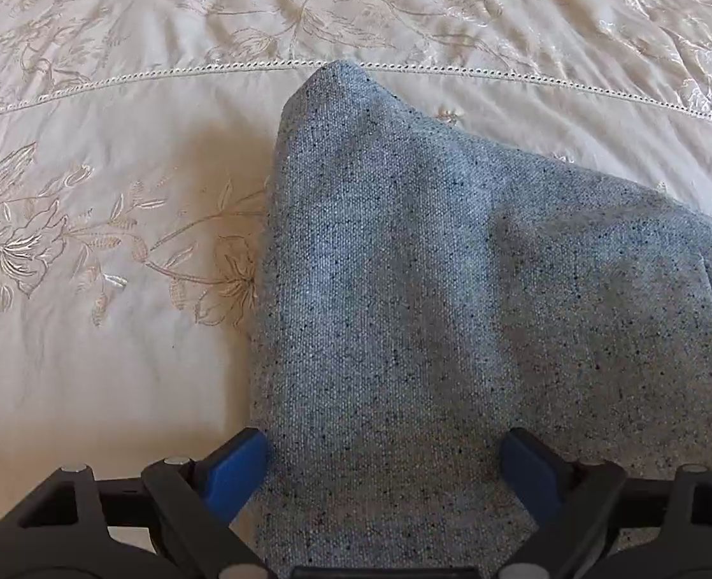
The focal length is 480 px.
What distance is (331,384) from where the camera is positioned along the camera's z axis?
0.153m

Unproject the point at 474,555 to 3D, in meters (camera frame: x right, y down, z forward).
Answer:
(0.036, 0.081, 0.126)

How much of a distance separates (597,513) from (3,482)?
225mm

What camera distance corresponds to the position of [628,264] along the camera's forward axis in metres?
0.160

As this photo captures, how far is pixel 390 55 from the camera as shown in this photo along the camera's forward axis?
0.901ft

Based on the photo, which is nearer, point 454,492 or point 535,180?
point 454,492

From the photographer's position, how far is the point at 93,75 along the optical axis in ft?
0.924

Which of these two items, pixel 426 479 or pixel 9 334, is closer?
pixel 426 479

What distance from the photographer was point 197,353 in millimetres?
184

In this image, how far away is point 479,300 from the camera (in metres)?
0.159

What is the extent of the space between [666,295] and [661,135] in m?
0.159

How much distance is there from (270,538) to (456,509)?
6.0 cm

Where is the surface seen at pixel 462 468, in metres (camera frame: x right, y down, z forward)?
(0.033, 0.055, 0.136)

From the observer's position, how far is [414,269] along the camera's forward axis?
0.545ft

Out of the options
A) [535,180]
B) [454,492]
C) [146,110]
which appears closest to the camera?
[454,492]

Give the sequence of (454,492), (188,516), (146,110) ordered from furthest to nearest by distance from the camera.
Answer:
(146,110), (454,492), (188,516)

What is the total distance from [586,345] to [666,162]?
0.170 metres

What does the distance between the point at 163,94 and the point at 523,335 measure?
0.252 m

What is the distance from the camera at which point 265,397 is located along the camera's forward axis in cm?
15.6

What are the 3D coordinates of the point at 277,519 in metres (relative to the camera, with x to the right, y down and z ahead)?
(-0.026, 0.072, 0.136)

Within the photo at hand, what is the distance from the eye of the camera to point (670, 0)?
0.371 m

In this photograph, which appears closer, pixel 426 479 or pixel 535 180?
pixel 426 479

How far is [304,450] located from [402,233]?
88 mm
